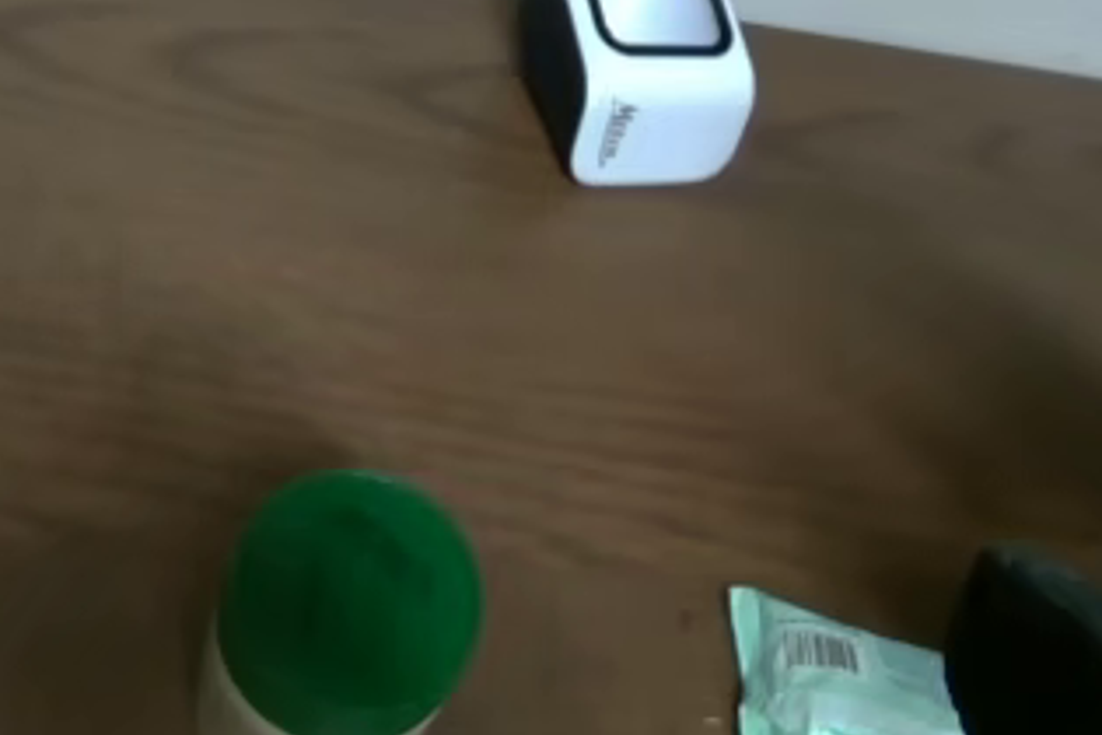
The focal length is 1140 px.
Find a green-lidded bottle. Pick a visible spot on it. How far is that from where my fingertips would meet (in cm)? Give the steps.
Where the fingertips would meet: at (392, 606), depth ≈ 9.5 cm
Green-lidded bottle: at (344, 628), depth ≈ 27.7 cm
Ahead = object depth − fingertip depth = 27.7 − 9.5 = 18.2 cm
Right of the fingertips ≈ -1.4 cm
Down from the fingertips ≈ 7.0 cm
Total distance = √(ahead² + right² + down²) = √(18.2² + (-1.4)² + 7.0²) = 19.5 cm
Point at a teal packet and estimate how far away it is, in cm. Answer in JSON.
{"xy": [851, 729], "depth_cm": 34.7}
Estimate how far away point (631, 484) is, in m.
0.42
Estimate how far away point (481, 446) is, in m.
0.42
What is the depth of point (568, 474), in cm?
41.9
